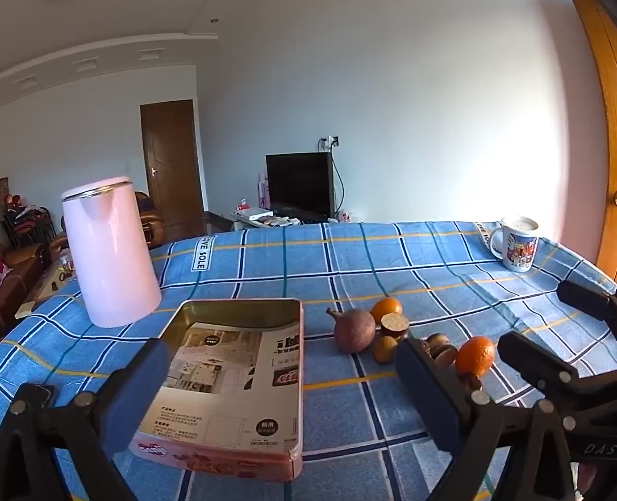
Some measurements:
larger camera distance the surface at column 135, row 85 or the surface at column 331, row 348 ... The surface at column 135, row 85.
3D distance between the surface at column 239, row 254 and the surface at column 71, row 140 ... 4.25 metres.
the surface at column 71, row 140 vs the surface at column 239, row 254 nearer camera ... The surface at column 239, row 254.
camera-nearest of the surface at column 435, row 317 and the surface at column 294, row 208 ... The surface at column 435, row 317.
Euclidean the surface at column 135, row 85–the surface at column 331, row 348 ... 4.69 metres.
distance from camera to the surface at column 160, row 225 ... 2.96 metres.
